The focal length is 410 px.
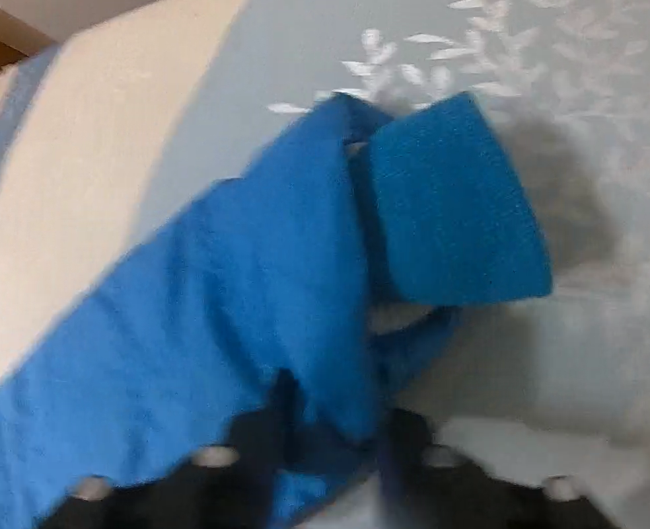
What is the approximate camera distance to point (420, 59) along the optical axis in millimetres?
148

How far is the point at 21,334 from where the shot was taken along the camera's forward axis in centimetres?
25.1

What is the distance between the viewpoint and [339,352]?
0.10 meters

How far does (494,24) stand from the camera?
0.448ft

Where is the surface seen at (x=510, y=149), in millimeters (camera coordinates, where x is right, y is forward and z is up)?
(62, 125, 40)

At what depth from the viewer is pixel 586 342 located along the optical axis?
3.94 inches

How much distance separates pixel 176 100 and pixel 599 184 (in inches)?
8.37

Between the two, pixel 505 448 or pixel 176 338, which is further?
pixel 176 338

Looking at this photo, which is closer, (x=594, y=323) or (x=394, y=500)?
(x=394, y=500)

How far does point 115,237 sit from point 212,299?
0.10 m

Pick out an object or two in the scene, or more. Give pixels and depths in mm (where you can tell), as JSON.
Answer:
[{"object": "jacket sleeve", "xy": [206, 313], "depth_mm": 150}, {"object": "knit cuff", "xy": [452, 200]}]

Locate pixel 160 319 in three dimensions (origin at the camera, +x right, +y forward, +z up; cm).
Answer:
(-6.8, 16.1, -2.2)

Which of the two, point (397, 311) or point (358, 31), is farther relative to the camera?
point (358, 31)

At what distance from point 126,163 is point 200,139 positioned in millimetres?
63

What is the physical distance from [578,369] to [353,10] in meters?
0.18

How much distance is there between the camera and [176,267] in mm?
161

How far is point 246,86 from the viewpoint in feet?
0.62

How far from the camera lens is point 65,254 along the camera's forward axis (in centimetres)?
23.4
